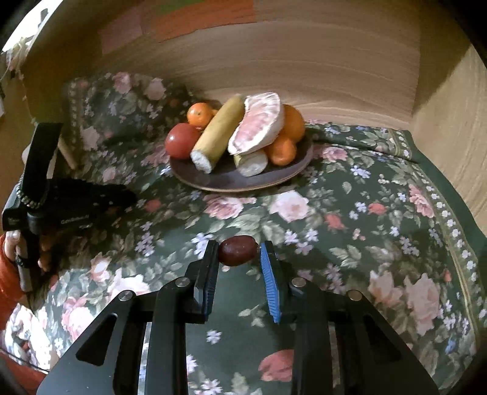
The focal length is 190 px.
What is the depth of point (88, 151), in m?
0.299
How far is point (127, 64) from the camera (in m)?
0.299
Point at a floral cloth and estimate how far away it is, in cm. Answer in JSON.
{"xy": [364, 220], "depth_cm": 16.0}
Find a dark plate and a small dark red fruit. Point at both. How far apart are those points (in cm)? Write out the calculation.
Dark plate: pixel (224, 179), depth ≈ 21.6 cm
Small dark red fruit: pixel (237, 250), depth ≈ 11.9 cm
Gap in the image plane ≈ 5.9 cm
Depth gap = 21.6 - 11.9 = 9.7 cm
Total distance = √(gap in the image plane² + depth gap²) = √(5.9² + 9.7²) = 11.4 cm
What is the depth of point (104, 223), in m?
0.192
